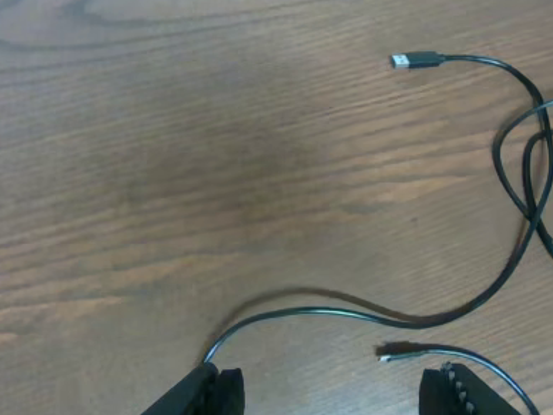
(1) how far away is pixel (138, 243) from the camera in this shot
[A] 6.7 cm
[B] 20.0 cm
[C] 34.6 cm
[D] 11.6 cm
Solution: [C] 34.6 cm
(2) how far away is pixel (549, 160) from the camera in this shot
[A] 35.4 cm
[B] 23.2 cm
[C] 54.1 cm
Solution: [A] 35.4 cm
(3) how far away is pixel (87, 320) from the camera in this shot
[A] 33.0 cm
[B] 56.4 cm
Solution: [A] 33.0 cm
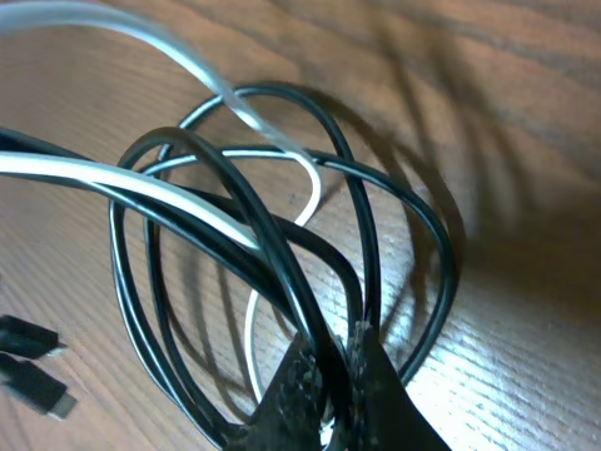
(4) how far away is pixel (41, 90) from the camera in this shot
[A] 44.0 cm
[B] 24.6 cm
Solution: [B] 24.6 cm
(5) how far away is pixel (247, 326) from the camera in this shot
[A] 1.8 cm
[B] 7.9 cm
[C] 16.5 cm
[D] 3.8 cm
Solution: [C] 16.5 cm
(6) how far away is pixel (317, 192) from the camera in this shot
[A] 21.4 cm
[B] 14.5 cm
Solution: [B] 14.5 cm
